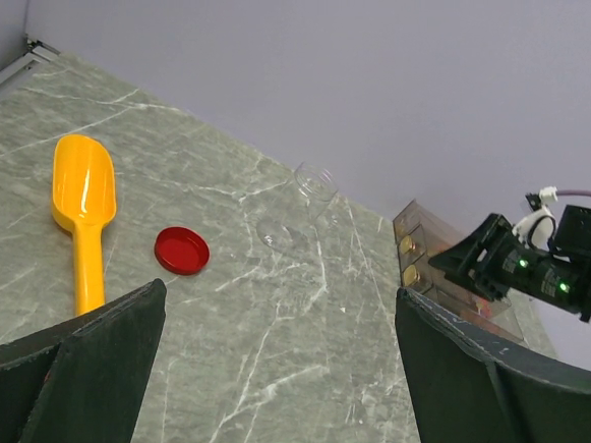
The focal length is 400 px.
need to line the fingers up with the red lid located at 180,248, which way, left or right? left
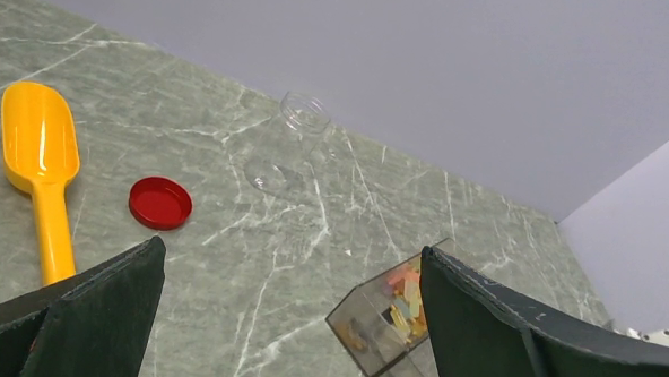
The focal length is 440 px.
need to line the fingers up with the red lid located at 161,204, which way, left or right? left
